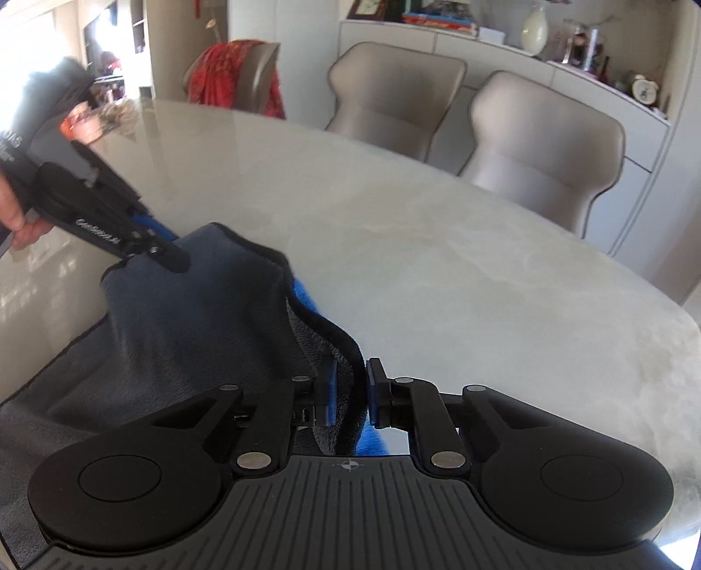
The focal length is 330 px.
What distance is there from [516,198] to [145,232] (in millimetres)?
890

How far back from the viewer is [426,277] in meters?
0.277

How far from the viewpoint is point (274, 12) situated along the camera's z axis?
41.58 inches

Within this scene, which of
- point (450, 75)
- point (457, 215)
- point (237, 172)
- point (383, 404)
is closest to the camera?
point (383, 404)

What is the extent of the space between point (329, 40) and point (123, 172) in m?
1.067

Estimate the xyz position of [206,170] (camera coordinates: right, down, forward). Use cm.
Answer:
(-20.0, -16.3, 39.7)

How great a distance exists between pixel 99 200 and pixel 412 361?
0.777ft

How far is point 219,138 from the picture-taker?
482 mm

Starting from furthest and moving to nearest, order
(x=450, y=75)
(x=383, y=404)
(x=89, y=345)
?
(x=450, y=75)
(x=89, y=345)
(x=383, y=404)

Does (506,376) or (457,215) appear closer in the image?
(506,376)

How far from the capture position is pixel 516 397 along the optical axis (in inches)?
7.88

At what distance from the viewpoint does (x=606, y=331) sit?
9.53 inches

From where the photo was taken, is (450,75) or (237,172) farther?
(450,75)

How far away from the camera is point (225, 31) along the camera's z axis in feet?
4.163

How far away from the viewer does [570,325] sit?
0.809ft

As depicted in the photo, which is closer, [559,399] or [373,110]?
[559,399]

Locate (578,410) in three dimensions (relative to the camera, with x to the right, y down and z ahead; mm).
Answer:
(169, 91, 190)

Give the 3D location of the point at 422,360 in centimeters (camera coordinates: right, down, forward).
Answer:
(4.8, 4.9, 22.0)

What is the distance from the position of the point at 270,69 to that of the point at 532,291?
1.003 meters

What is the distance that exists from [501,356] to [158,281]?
270 millimetres

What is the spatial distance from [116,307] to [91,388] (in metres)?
0.071

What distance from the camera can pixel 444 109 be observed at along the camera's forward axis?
0.769 meters

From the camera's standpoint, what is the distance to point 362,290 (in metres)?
0.262
